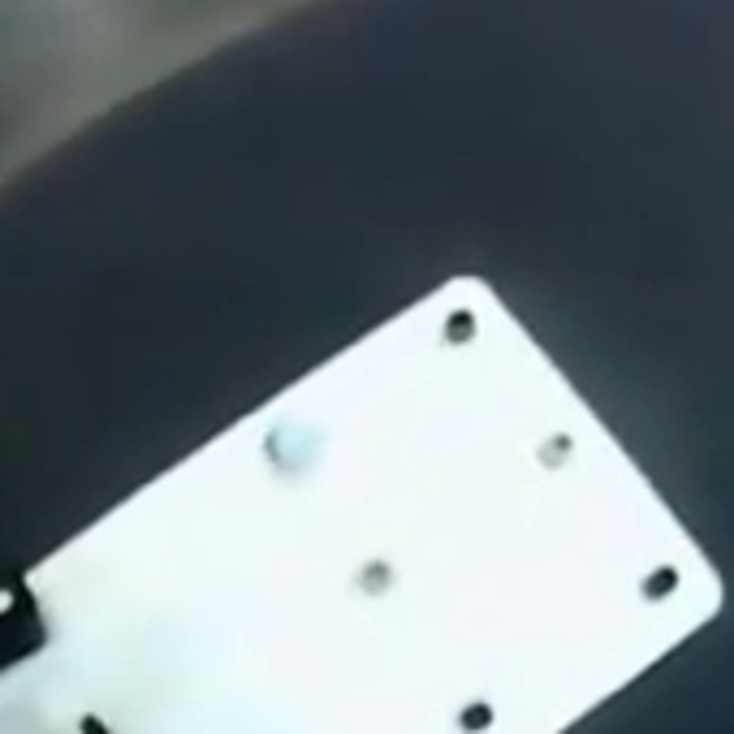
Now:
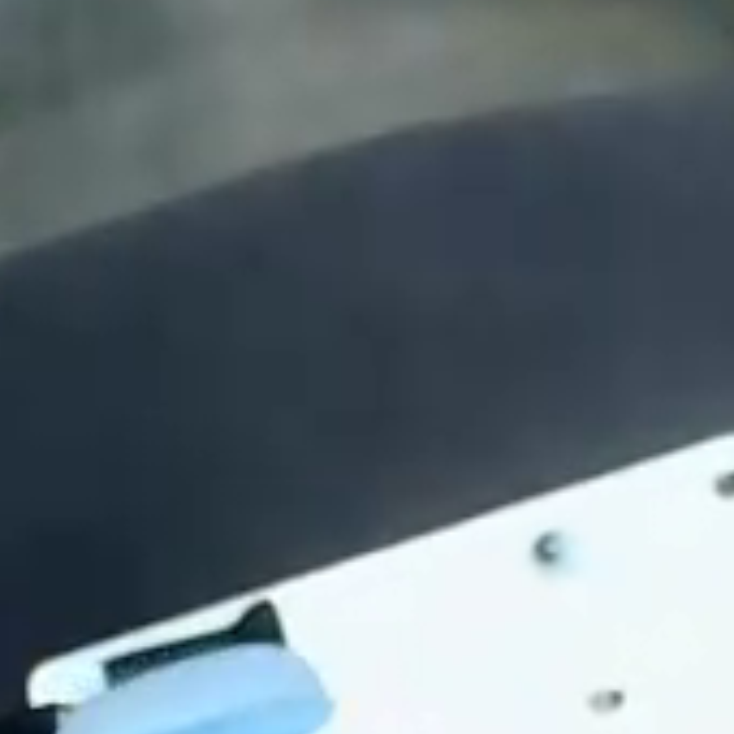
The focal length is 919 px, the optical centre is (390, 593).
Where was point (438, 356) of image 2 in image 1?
[158, 305]
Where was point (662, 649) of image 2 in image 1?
[425, 509]
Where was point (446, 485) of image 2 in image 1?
[185, 418]
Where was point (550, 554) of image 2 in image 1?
[279, 450]
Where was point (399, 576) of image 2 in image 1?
[153, 513]
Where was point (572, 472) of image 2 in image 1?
[299, 368]
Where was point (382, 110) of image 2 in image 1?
hidden
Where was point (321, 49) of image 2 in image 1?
[147, 74]
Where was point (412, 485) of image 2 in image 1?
[154, 428]
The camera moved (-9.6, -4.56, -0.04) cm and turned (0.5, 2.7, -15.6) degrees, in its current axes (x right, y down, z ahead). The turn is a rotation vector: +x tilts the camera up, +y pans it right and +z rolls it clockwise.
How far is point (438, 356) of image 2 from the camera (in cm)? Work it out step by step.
Match in image 1: (158, 305)
Lens distortion: too large to triangulate
Depth by eye: about 35.3 cm
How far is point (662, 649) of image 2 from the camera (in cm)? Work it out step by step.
Match in image 1: (425, 509)
Lens distortion: too large to triangulate
Depth by eye: about 32.7 cm
